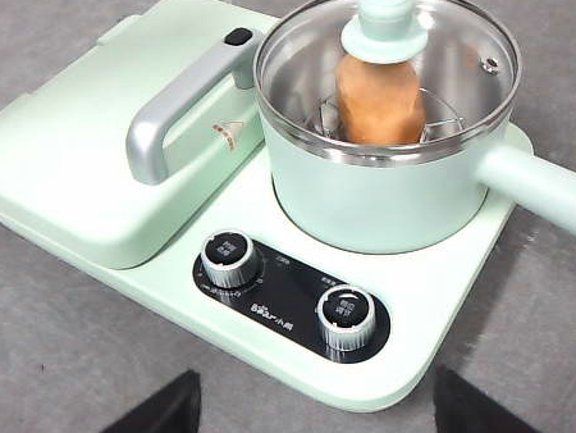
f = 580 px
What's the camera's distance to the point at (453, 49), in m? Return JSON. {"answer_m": 0.378}
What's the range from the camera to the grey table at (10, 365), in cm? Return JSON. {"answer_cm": 40.9}
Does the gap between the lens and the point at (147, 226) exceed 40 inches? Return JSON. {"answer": false}
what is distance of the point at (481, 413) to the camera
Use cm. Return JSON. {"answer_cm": 9.4}
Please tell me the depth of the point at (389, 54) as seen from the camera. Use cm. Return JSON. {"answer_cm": 32.2}
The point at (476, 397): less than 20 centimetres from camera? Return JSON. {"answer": true}
